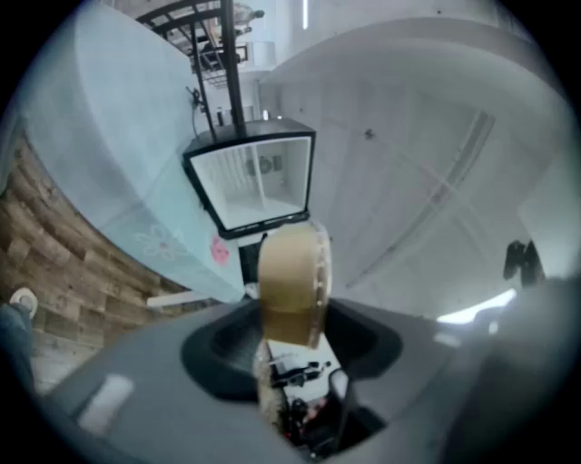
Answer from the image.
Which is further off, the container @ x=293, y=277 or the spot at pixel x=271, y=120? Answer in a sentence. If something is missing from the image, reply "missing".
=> Checking the container @ x=293, y=277 against the spot at pixel x=271, y=120, the farther from the camera turns out to be the spot at pixel x=271, y=120.
